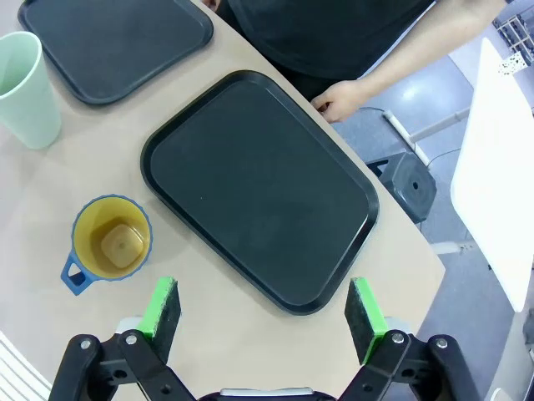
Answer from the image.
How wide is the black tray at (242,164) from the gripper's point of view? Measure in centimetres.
34.5
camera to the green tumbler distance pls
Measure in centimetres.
23.3
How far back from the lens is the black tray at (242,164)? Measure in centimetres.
43.4
